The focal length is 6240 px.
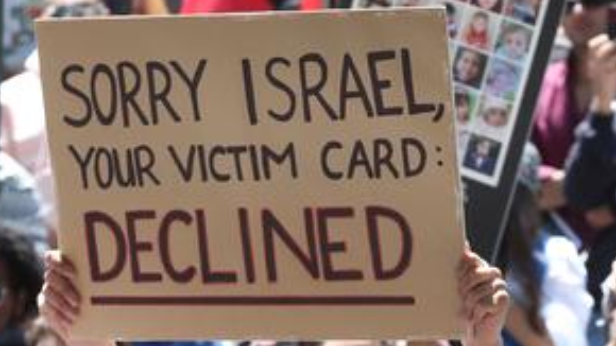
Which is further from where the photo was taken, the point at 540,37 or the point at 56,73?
the point at 540,37

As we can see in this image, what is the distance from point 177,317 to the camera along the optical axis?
11817 millimetres

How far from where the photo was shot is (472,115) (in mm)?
15371

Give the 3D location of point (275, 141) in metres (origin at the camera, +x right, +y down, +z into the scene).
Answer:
(-0.06, -0.06, 11.78)

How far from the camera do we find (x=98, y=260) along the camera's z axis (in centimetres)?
1193

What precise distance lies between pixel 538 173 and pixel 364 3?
3.69 m

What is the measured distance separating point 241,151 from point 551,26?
3.39 meters

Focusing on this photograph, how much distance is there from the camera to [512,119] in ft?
50.3

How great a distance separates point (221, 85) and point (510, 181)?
10.8 ft

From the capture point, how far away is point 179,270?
11.8 meters

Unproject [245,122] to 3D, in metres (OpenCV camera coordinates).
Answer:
(-0.12, -0.10, 11.80)

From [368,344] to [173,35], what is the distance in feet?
14.1

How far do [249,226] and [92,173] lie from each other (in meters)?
0.36

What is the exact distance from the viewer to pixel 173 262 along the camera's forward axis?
466 inches

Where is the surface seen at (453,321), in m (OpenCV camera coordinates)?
(0.27, 0.27, 11.37)

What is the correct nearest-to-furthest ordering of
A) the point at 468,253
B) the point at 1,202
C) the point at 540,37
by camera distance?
the point at 468,253, the point at 540,37, the point at 1,202

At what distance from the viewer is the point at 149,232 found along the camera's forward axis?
1192 cm

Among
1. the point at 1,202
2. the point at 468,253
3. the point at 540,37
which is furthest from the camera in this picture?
the point at 1,202

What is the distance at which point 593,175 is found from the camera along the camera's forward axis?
1969cm

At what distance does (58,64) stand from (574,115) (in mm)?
10028

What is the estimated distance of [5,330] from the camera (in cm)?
1670

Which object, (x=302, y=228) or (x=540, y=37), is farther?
(x=540, y=37)

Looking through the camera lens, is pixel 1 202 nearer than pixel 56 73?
No
